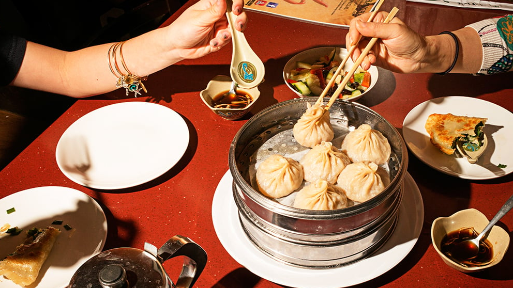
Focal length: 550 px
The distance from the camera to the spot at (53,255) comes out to 65.8 cm.
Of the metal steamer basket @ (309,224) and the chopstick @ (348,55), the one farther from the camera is the chopstick.
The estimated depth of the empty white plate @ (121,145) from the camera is 79.6 cm.
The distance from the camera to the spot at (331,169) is 65.5 cm.
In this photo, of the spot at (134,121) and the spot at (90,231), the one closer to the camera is the spot at (90,231).
